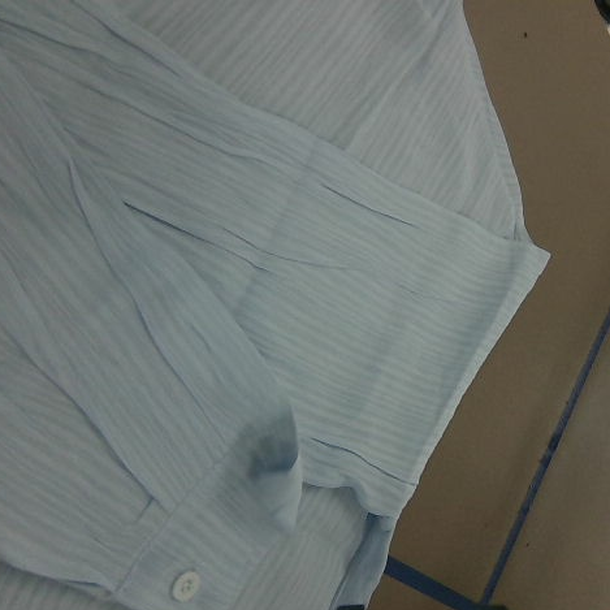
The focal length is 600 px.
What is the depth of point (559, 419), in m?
0.45
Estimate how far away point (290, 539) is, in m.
0.30
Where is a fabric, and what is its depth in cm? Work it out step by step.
Pixel: (220, 318)
Edges: (18, 567), (268, 114)
Apparent size = √((268 - 18)² + (567 - 114)²) = 517 px
Real size ≈ 20.7 cm
Depth = focal length × real size / apparent size = 600 × 20.7 / 517 = 24.0 cm
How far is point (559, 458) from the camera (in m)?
0.46
